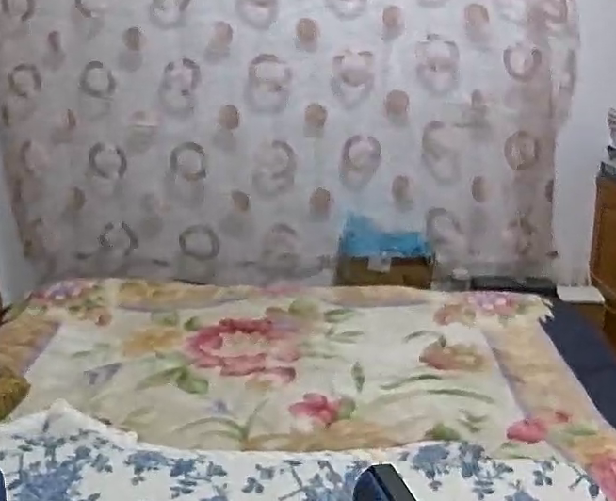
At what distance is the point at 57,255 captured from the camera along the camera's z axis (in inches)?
87.05

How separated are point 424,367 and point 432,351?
0.069 m

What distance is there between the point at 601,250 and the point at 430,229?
71.4 centimetres

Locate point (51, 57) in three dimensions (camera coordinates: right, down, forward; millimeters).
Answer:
(-945, -769, 1997)

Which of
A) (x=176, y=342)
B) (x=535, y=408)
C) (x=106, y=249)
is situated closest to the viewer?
(x=535, y=408)

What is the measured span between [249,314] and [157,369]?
33.1 cm

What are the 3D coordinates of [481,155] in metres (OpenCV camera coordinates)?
(0.642, -0.349, 2.045)

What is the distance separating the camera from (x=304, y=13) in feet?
6.448

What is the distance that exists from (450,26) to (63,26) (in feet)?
4.669

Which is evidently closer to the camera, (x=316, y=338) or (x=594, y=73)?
(x=316, y=338)

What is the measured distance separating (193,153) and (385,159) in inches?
27.58

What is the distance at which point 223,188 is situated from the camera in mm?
2131

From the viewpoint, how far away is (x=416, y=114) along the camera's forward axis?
2.046 m

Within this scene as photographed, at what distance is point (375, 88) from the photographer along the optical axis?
202.9 cm

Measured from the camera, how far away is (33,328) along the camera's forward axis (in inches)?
48.06

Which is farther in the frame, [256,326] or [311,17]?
[311,17]

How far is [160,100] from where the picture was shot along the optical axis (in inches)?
80.65

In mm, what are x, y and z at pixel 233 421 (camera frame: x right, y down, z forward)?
(-121, 285, 936)

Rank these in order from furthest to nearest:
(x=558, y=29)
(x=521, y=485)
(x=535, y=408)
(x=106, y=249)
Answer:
(x=106, y=249) > (x=558, y=29) > (x=535, y=408) > (x=521, y=485)

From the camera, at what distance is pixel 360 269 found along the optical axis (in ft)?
6.436

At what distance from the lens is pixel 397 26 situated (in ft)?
6.447

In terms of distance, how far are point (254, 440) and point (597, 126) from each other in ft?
6.090
